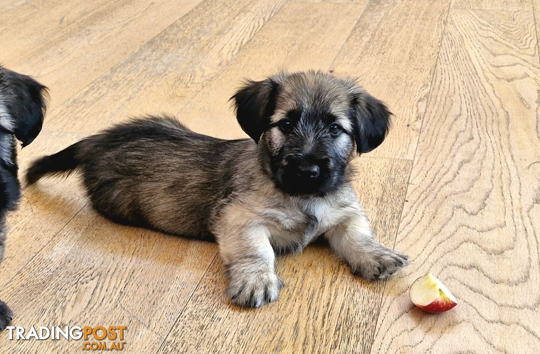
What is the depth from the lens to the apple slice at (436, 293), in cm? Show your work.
Edges: (417, 278), (447, 310)
Actual size across the view ≈ 4.3 cm
Size in pixels = √((447 − 417)² + (310 − 278)²) = 44 px
Focal length ≈ 1040 px
Depth = focal length × actual size ÷ size in pixels = 1040 × 4.3 ÷ 44 = 101.6 cm
